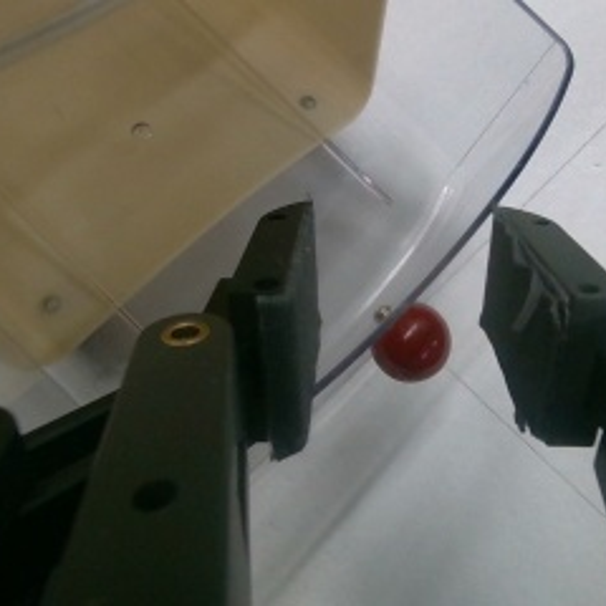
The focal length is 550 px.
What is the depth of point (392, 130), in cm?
19.3
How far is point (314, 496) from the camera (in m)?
0.149
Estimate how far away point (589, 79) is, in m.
0.208
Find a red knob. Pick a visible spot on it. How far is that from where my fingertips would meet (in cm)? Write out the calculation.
Where the fingertips would meet: at (390, 279), depth: about 10.8 cm
Red knob: at (412, 342), depth: about 12.0 cm
Ahead = object depth - fingertip depth = 12.0 - 10.8 = 1.2 cm
Right of the fingertips: about 0.5 cm
Down from the fingertips: about 1.3 cm
Total distance = sqrt(ahead^2 + right^2 + down^2) = sqrt(1.2^2 + 0.5^2 + 1.3^2) = 1.8 cm
